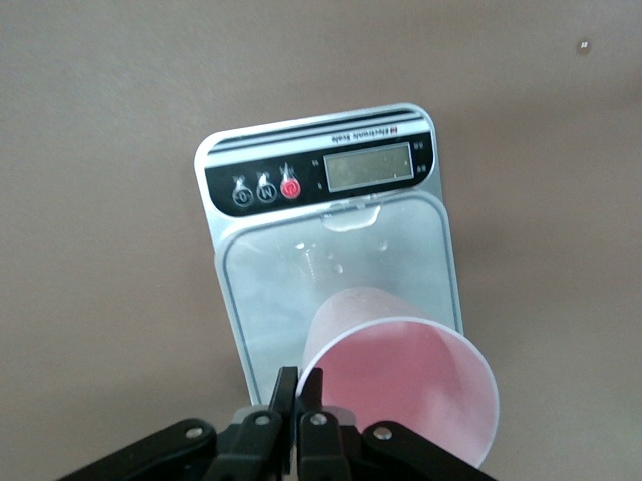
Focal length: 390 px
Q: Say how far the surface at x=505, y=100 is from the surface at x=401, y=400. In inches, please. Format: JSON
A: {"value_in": 8.0}
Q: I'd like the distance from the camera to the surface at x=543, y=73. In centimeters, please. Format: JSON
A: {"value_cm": 25.9}
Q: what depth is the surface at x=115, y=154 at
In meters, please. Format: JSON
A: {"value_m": 0.239}
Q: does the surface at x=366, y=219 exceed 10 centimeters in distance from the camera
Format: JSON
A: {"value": true}
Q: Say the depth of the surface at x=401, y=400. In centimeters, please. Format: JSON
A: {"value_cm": 20.3}
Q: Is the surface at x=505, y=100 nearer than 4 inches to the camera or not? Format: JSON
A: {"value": false}
